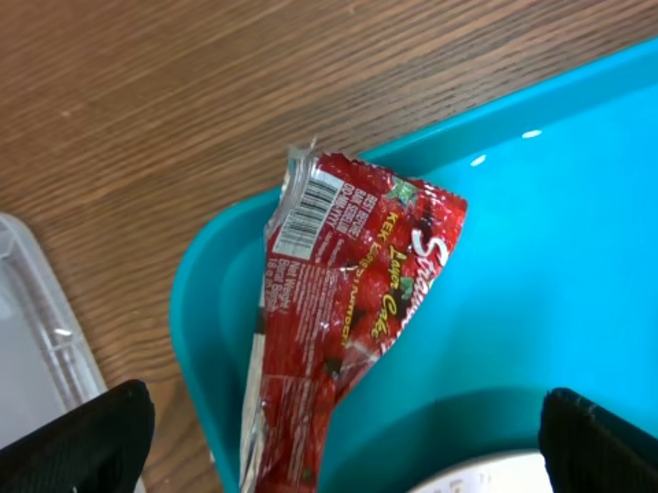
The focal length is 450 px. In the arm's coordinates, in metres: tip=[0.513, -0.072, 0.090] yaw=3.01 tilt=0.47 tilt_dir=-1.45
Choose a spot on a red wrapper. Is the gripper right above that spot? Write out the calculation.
Red wrapper: at (363, 230)
Going straight down, the gripper lands at: (370, 338)
Gap right in the picture ≈ -0.003 m
Gap up in the picture ≈ 0.040 m
Picture right, in the arm's axes = (cos(yaw), sin(yaw)) = (cos(3.01), sin(3.01)) = (-0.991, 0.131)
Picture up, in the arm's axes = (-sin(yaw), cos(yaw)) = (-0.131, -0.991)
Move = gap right × picture right + gap up × picture up = -0.003 × (-0.991, 0.131) + 0.040 × (-0.131, -0.991) = (-0.002, -0.040) m
New position = tip + move = (0.513, -0.072) + (-0.002, -0.040) = (0.511, -0.112) m
Distance to move = √((-0.002)² + (-0.040)²) = 0.040 m
Lined up (within 0.02 m)? 0.040 ≥ 0.02, so no
